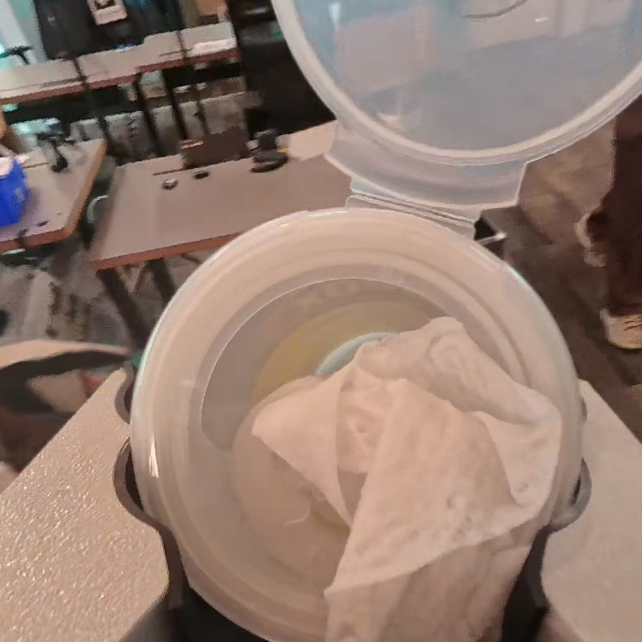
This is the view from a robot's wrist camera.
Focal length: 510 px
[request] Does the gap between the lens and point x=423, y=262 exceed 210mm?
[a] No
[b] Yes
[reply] [a]
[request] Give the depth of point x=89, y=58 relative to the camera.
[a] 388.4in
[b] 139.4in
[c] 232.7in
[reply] [b]
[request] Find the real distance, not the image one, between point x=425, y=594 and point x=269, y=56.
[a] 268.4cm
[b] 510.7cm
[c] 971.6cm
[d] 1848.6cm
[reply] [a]
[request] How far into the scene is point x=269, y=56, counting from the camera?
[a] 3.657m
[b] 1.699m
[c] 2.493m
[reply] [c]
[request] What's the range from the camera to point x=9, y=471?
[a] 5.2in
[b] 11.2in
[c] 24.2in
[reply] [b]
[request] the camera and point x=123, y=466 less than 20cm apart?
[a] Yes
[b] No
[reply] [a]
